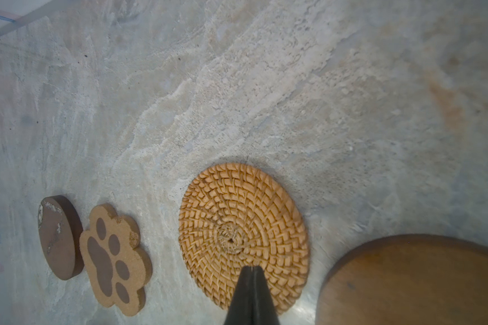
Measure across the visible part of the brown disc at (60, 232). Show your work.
Real span ≈ 10.7 cm
Edges: (55, 196), (68, 278)
Span in pixels = √((68 - 55)² + (278 - 196)²) = 83 px
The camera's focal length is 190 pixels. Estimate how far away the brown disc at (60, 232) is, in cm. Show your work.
Depth = focal length · real span / span in pixels = 190 · 10.7 / 83 = 24.5 cm
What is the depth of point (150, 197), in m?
0.180
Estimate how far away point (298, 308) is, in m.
0.125
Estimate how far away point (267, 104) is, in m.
0.122
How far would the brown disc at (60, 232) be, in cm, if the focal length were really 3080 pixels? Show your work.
Depth = focal length · real span / span in pixels = 3080 · 10.7 / 83 = 397.1 cm
